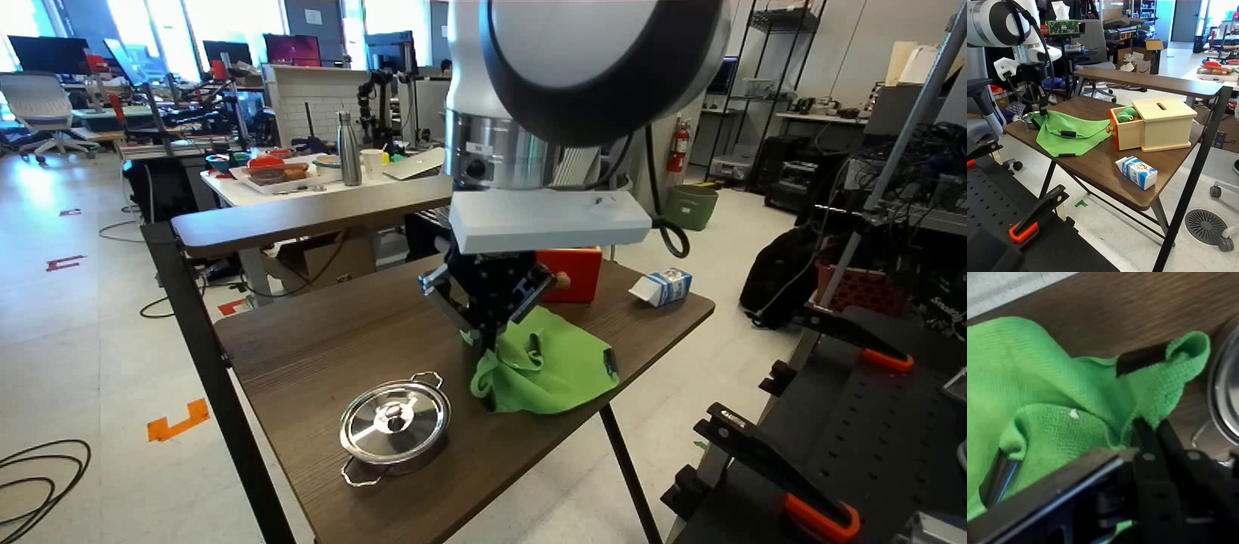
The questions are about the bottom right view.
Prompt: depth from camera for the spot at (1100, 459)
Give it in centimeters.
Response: around 11.9 cm

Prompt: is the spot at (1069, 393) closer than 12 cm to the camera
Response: no

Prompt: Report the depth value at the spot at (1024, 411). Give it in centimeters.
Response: around 20.0 cm

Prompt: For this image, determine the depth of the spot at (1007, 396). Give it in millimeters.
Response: around 204 mm

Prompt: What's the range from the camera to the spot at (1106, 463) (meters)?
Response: around 0.116 m

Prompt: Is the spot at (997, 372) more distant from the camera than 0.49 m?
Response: no

